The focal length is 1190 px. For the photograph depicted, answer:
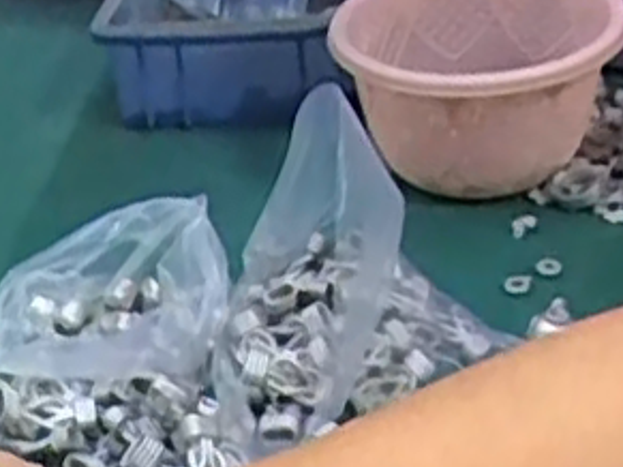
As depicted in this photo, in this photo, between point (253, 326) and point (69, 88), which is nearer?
point (253, 326)

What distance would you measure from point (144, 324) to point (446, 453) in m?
0.281

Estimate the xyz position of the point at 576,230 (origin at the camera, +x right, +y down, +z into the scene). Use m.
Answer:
(0.132, -0.002, 0.608)

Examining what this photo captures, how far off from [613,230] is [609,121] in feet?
0.263

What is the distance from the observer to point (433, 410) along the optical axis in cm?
30.5

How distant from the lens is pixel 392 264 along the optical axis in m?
0.533

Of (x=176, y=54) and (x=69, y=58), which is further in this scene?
(x=69, y=58)

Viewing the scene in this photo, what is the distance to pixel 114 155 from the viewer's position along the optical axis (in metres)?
0.719

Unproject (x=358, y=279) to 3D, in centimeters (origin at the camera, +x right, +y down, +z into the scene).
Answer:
(2.0, 2.0, 52.5)

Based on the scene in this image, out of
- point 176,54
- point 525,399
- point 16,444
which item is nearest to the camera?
point 525,399

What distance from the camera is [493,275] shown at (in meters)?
0.581

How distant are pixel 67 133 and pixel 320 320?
33.5 cm

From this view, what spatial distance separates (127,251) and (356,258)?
0.340ft

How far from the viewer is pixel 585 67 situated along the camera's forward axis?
21.69 inches

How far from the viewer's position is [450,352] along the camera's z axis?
0.522 metres

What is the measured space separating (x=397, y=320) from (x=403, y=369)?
0.074 ft

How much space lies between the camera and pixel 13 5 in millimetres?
986

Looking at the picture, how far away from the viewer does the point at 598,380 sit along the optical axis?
0.925ft

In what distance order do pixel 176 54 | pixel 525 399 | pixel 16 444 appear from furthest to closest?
pixel 176 54
pixel 16 444
pixel 525 399

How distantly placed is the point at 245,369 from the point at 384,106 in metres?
0.192

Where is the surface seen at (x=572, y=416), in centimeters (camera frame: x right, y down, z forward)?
(5.9, 4.2, 28.1)

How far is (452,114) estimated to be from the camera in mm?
594

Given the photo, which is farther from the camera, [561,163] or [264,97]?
[264,97]
